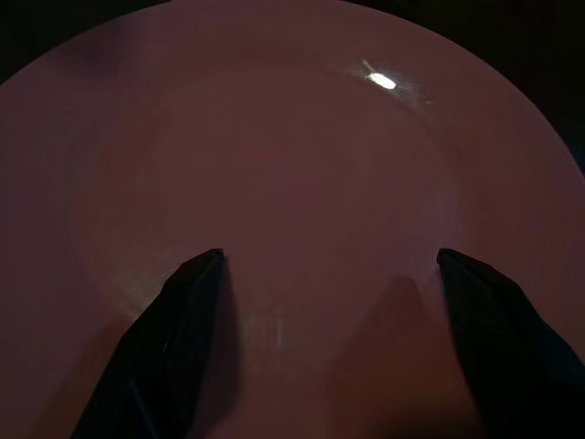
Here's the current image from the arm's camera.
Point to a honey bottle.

The camera can't see the honey bottle from here.

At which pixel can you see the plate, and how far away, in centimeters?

(293,165), 12.7 cm

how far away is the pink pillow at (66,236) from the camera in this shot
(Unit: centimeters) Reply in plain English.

There isn't a pink pillow in this view.

